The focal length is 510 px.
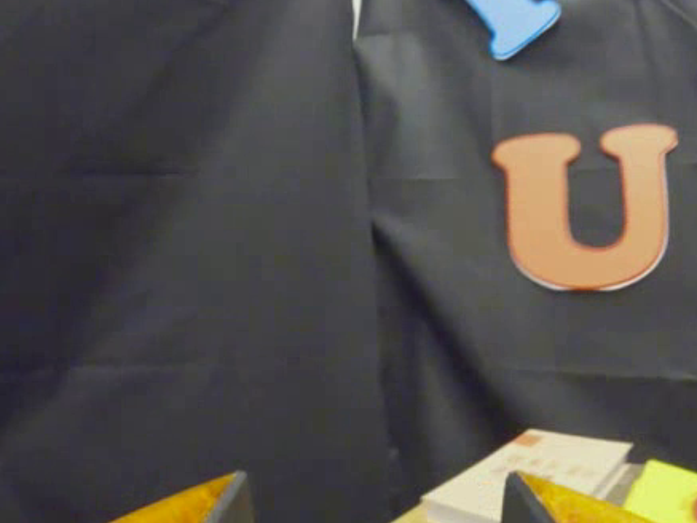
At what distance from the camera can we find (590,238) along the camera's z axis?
32.28 inches

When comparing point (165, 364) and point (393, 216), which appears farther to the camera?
point (393, 216)

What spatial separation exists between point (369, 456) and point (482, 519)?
601mm

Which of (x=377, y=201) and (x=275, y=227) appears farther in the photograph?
(x=377, y=201)

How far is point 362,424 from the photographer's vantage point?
3.383 ft

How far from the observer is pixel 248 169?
90.5 cm

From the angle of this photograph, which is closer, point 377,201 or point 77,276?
point 77,276

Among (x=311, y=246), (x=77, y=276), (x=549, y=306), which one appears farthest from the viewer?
(x=311, y=246)

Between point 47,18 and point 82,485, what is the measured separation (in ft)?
2.951

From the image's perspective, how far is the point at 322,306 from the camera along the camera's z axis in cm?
98.6

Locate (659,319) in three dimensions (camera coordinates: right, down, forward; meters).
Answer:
(0.507, 0.114, 0.729)

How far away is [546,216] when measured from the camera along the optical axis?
2.877ft

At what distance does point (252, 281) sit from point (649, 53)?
85.8 centimetres

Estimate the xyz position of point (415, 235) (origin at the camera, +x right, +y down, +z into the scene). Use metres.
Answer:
(0.134, -0.061, 1.028)

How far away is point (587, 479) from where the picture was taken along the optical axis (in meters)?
0.525

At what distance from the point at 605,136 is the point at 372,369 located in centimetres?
69.4

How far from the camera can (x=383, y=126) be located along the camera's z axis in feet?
3.424

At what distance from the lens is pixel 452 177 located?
0.998 metres

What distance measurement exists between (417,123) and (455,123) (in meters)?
0.079

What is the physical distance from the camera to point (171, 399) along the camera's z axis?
816mm

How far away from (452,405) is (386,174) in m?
0.569

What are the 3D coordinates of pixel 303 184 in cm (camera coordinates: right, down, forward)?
(-8.6, -16.8, 97.1)

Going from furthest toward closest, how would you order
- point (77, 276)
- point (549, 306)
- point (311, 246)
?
1. point (311, 246)
2. point (549, 306)
3. point (77, 276)
